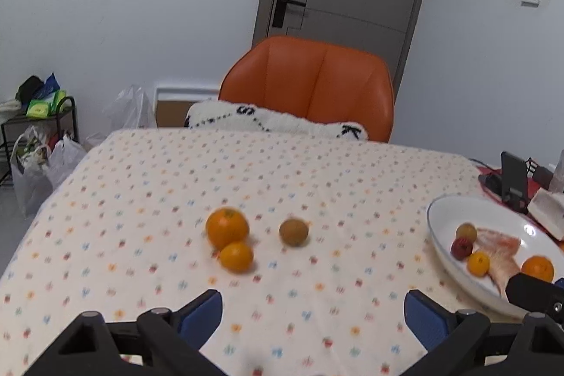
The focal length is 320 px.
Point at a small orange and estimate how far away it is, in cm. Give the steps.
Position in the image: (225, 226)
Edges: (207, 234), (245, 218)
Span in the image = sqrt((245 - 207)^2 + (234 - 218)^2) = 41 px
Actual span: about 3.6 cm
Distance from the camera = focal length * actual span / span in the image = 320 * 3.6 / 41 = 28.1 cm
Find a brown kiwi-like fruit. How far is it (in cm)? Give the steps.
Position in the image: (292, 230)
Edges: (279, 232), (308, 232)
Span in the image = 308 - 279 = 29 px
Actual span: about 2.7 cm
Distance from the camera = focal length * actual span / span in the image = 320 * 2.7 / 29 = 29.8 cm
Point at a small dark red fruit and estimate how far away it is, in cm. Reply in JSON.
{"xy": [462, 248], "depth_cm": 31.5}
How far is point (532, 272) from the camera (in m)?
0.29
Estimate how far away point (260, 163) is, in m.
0.44
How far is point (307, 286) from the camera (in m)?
0.26
